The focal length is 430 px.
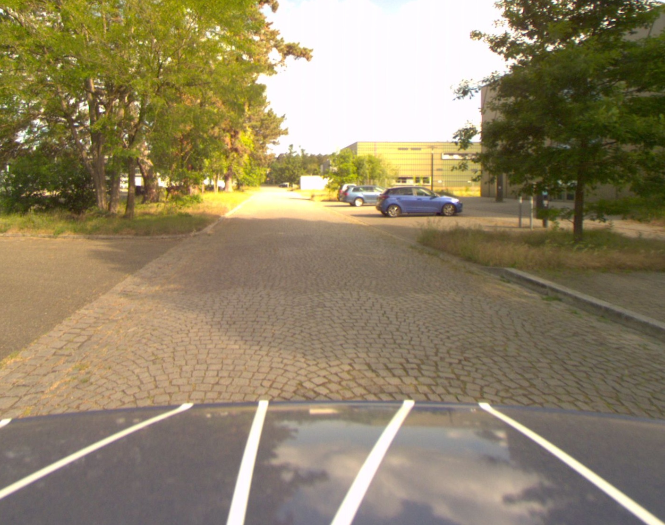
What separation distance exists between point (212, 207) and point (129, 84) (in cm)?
1325

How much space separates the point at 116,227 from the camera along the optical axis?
12.7 meters

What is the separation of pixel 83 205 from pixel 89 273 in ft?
28.0

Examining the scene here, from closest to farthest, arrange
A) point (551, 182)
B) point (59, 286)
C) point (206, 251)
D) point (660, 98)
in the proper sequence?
point (59, 286) → point (660, 98) → point (551, 182) → point (206, 251)

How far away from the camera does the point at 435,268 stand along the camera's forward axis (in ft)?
30.0

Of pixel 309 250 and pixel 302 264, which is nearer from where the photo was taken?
pixel 302 264

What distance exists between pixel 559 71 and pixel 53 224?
42.5ft

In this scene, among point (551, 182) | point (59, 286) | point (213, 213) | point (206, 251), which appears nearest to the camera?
point (59, 286)

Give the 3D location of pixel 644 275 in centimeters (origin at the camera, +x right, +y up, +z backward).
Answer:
(495, -10, -807)

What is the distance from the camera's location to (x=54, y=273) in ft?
23.9

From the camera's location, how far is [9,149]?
57.2 feet

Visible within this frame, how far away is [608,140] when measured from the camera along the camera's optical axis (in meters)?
7.85

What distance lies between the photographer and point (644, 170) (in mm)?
9699

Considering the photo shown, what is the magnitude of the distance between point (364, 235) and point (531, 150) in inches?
221

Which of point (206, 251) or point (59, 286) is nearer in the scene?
point (59, 286)

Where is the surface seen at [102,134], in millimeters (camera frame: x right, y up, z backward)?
(-6917, 3759, -11553)

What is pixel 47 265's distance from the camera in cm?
800

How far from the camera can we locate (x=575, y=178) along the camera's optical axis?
31.8 ft

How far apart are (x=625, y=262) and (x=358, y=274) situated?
186 inches

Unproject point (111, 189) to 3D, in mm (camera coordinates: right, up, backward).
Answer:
(-8164, 2612, -14505)

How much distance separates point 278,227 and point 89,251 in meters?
7.25

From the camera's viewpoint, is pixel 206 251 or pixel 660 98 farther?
pixel 206 251

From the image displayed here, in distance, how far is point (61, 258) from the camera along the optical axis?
881cm
